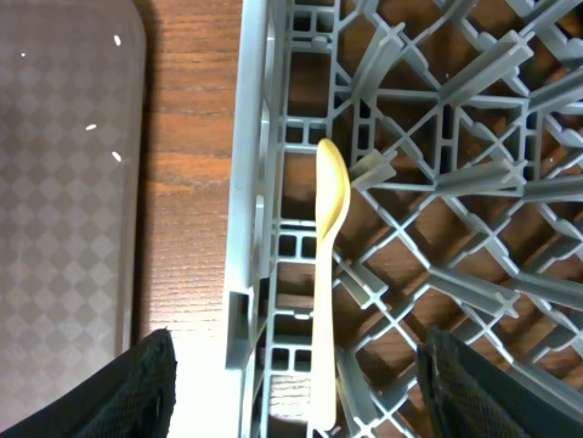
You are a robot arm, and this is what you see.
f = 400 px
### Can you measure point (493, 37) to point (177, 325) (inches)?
10.6in.

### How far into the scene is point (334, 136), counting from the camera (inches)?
9.5in.

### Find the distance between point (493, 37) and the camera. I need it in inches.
9.7in.

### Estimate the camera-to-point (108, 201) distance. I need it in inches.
9.8in.

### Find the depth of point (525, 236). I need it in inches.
9.7in.

